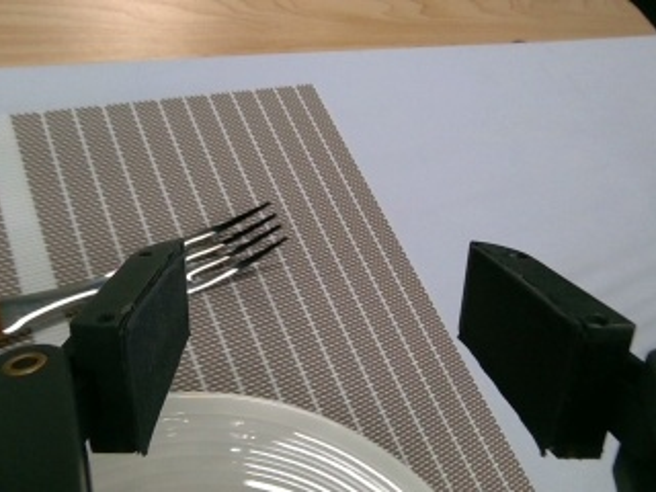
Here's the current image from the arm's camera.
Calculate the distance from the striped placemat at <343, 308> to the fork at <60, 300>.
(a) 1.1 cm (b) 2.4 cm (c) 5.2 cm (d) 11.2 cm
(d)
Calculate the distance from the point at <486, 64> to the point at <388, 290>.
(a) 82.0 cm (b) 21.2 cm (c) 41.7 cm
(b)
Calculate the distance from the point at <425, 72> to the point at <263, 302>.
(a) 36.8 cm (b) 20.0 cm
(b)
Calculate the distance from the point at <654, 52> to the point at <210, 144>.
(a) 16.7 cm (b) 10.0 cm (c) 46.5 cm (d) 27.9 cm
(c)
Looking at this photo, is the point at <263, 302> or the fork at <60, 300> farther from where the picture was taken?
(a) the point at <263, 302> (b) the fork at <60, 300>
(a)
